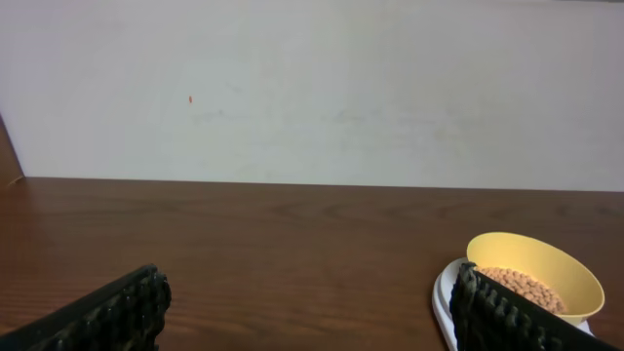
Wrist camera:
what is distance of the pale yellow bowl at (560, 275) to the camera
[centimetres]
~34.0 cm.
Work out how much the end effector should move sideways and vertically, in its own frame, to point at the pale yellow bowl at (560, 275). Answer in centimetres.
26.6 cm right; 17.4 cm down.
